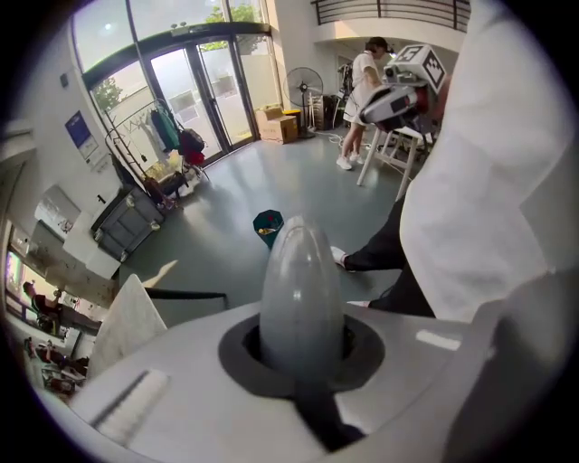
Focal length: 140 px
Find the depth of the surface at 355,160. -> 1778 mm.
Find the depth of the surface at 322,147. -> 2184 mm.
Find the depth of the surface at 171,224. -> 1508 mm.
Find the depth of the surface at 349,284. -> 906 mm.
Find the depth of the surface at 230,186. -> 1774 mm.
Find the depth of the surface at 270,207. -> 1426 mm.
